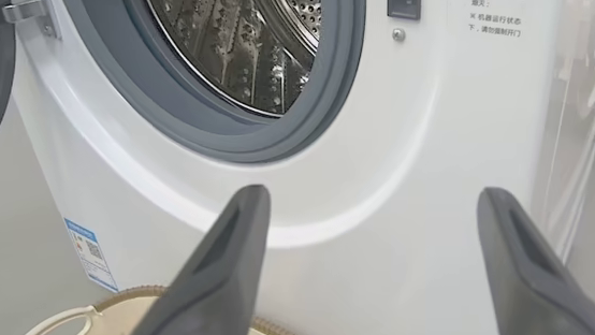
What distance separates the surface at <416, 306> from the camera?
~41.7 centimetres

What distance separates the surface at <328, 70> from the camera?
~37.8 centimetres

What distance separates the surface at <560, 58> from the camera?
~27.7 centimetres

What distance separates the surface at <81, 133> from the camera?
~59.9 centimetres

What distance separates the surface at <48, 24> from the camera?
~56.5 centimetres

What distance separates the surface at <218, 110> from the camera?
~56.1 centimetres

